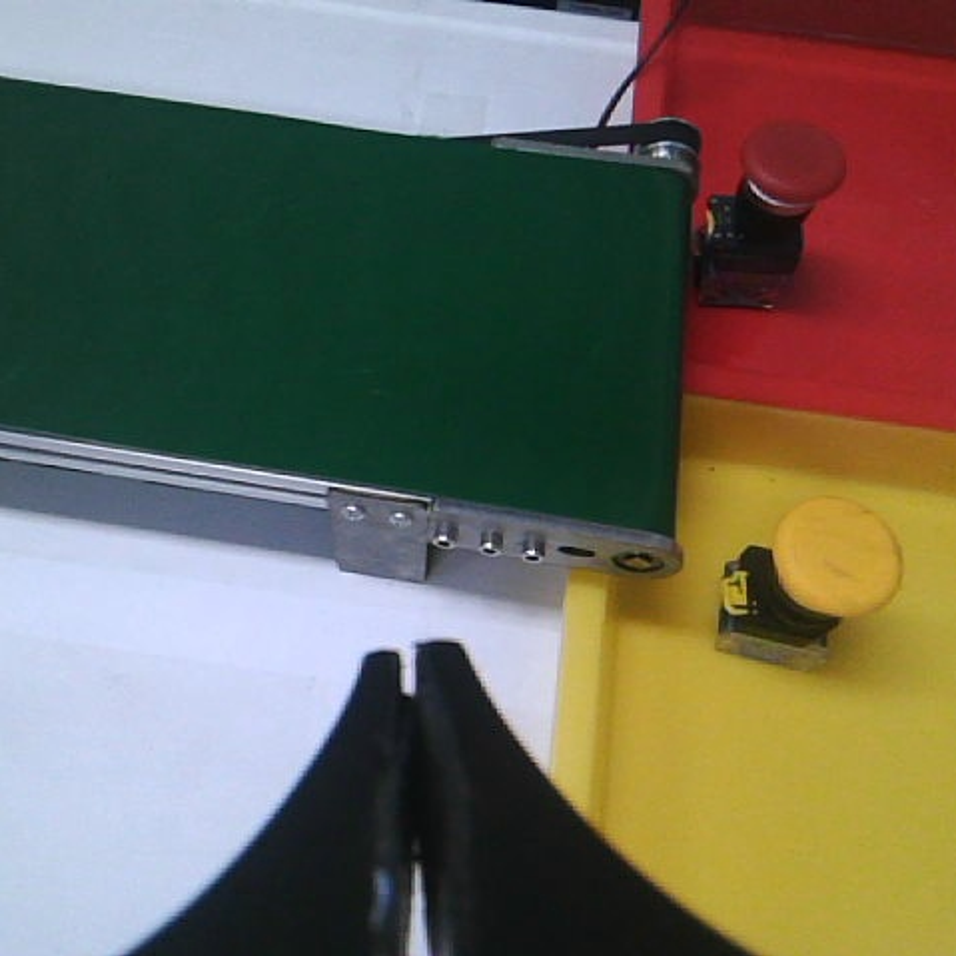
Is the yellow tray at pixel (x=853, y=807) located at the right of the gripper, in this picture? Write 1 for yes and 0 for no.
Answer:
1
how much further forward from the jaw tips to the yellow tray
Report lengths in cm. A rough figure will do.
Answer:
roughly 17 cm
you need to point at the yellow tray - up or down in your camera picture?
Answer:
down
